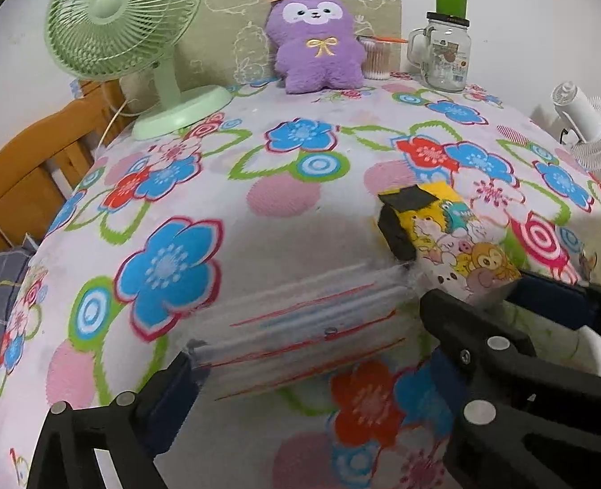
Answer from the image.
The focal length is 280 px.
**Question:** Verify: the surface at x=312, y=131 has smaller depth from the camera than the surface at x=219, y=214. Return a boolean.
**Answer:** false

**Question:** Find the depth of the surface at x=348, y=370. Measure in mm. A rough figure will do. Reply in plain English.
**Answer:** Looking through the camera, the surface at x=348, y=370 is about 108 millimeters away.

**Question:** The surface at x=178, y=186 vs the surface at x=328, y=255: how much deeper into the scene is the first, in mm? A rough figure will do. Reply in plain English.
**Answer:** Along the optical axis, the surface at x=178, y=186 is offset behind the surface at x=328, y=255 by 73 millimeters.

**Question:** How much distance separates the camera from the surface at x=229, y=252, in mm? A rough figure will do. Reply in plain English.
**Answer:** From the lens, the surface at x=229, y=252 is about 162 millimeters away.

